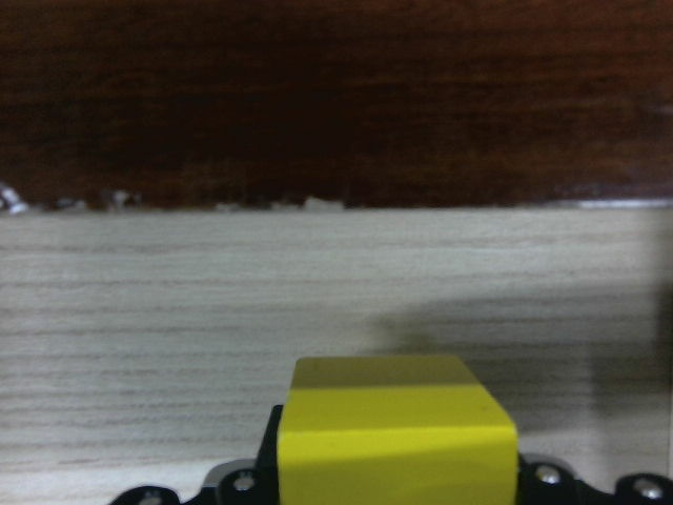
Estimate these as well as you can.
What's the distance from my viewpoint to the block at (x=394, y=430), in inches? 4in
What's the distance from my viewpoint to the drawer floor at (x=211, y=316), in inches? 7in
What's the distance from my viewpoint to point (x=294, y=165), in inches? 6in
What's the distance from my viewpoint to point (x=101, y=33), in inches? 6in
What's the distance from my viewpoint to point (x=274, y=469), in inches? 4in
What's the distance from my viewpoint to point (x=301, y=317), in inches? 7in
